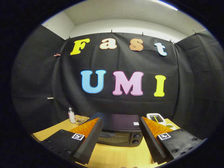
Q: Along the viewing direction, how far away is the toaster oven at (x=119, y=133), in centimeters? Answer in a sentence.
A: Looking through the camera, the toaster oven at (x=119, y=133) is about 28.4 centimeters away.
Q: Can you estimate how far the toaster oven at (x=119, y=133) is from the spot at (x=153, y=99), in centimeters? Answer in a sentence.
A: A string stretched from the spot at (x=153, y=99) to the toaster oven at (x=119, y=133) would measure 70.0 centimeters.
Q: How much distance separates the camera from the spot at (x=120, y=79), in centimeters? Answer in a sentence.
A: The distance between the lens and the spot at (x=120, y=79) is 87.1 centimeters.
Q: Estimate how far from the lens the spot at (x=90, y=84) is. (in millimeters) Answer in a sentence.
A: The distance between the lens and the spot at (x=90, y=84) is 894 millimeters.
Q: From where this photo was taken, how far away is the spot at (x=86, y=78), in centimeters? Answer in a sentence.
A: Along the camera's viewing axis, the spot at (x=86, y=78) is 90.5 centimeters out.
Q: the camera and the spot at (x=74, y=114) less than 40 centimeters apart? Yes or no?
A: No.
